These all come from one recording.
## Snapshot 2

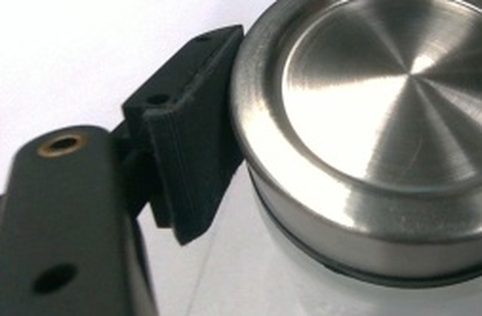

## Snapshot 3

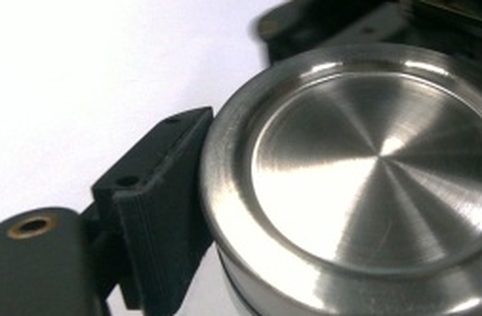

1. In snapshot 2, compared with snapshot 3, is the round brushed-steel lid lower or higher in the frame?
higher
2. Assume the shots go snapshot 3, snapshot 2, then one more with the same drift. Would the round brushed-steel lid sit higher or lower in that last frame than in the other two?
higher
